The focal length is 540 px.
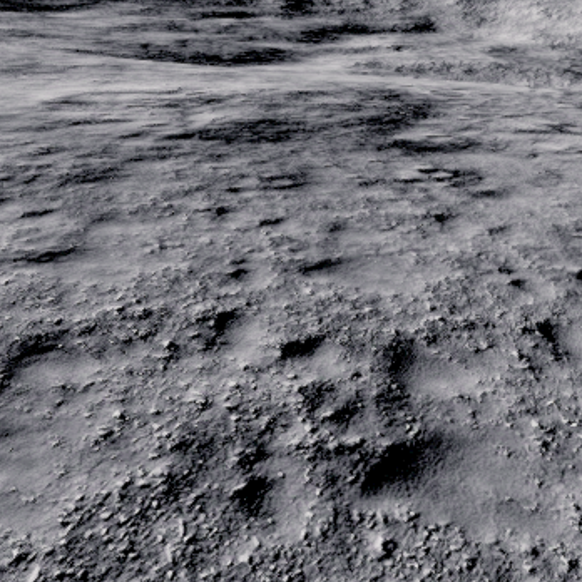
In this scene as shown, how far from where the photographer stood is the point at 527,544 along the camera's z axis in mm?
4124

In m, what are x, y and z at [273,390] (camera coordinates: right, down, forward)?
(-0.19, 1.05, 5.46)

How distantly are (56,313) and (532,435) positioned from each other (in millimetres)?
5440

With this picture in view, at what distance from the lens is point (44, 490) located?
3934mm

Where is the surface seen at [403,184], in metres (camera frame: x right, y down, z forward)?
(2.42, -2.22, 12.79)

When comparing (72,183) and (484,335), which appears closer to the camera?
(484,335)

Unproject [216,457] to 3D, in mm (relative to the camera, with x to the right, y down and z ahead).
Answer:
(-655, 1472, 4500)

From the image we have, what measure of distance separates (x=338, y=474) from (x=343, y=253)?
16.0ft

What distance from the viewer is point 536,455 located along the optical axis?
504 centimetres

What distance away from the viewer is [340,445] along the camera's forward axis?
483cm

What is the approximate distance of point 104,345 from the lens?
5.86 metres

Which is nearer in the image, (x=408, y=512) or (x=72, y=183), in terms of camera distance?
(x=408, y=512)

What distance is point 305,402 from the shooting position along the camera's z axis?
17.5 ft

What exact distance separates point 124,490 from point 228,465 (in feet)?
2.97

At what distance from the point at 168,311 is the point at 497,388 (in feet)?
12.8

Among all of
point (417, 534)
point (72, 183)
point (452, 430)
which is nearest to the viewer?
point (417, 534)

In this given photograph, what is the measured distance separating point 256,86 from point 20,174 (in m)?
16.7

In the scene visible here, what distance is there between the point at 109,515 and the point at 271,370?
2452mm

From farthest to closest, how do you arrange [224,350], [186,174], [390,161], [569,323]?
[390,161], [186,174], [569,323], [224,350]

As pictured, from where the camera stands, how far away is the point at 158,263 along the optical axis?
789 centimetres

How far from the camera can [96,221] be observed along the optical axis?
920 cm

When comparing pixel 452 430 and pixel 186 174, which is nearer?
pixel 452 430

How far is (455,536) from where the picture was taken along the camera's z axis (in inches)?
161
